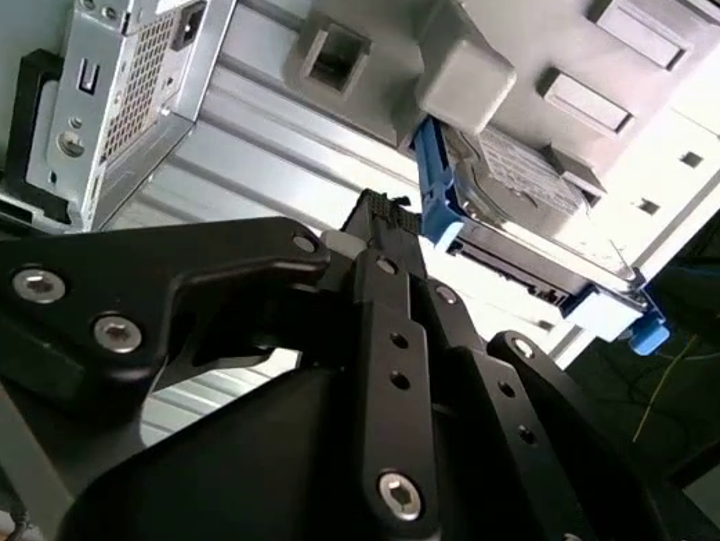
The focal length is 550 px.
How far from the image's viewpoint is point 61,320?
0.222 ft

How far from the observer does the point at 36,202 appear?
8.14 inches

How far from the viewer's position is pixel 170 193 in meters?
0.390

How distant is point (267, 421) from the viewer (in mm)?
76

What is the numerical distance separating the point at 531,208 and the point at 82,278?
0.694ft

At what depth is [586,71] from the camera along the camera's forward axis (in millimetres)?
323

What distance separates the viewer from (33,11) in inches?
7.03

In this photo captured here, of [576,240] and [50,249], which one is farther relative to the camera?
[576,240]

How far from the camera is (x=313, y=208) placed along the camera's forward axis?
1.292 feet

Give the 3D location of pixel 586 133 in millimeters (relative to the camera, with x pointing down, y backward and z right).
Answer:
(-86, -345, 143)

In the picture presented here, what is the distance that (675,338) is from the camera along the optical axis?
56.93 inches

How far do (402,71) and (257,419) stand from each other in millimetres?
296

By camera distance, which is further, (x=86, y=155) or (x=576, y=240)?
(x=576, y=240)

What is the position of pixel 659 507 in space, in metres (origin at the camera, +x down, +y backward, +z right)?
(0.038, -0.088, 0.048)

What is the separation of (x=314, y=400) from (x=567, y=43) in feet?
1.001

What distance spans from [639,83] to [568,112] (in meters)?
0.045

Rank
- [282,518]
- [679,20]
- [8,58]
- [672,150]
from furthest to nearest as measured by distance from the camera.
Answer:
[672,150] > [679,20] > [8,58] > [282,518]

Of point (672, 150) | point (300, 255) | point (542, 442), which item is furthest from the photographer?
point (672, 150)

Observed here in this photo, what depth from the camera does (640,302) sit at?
0.243 metres

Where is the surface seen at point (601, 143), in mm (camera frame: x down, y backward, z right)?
(-81, -349, 154)

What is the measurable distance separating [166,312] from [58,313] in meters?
0.014

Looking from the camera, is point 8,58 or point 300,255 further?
point 8,58
